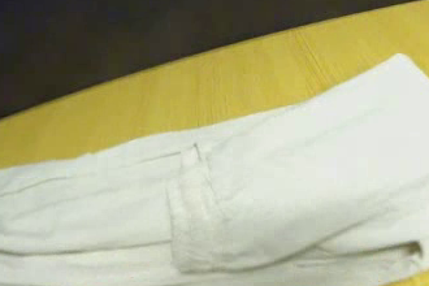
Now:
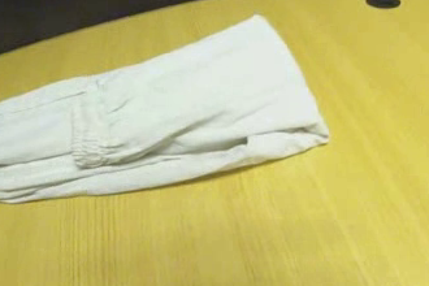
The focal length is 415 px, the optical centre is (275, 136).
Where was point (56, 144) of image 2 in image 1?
[150, 232]
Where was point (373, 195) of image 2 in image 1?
out of view
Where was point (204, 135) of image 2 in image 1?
[357, 238]
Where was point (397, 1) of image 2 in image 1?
out of view
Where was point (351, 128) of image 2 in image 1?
out of view
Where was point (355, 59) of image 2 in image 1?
out of view
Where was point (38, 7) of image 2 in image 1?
[112, 39]
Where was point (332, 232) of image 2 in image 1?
out of view
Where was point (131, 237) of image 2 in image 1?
out of view
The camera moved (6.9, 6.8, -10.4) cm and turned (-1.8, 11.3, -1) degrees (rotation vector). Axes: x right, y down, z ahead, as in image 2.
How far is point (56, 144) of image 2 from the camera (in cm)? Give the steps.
Match in image 1: (150, 232)
Lens distortion: too large to triangulate
Depth ≈ 40.8 cm
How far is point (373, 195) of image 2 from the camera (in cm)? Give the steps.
Match in image 1: out of view, so can't triangulate
Depth ≈ 34.7 cm
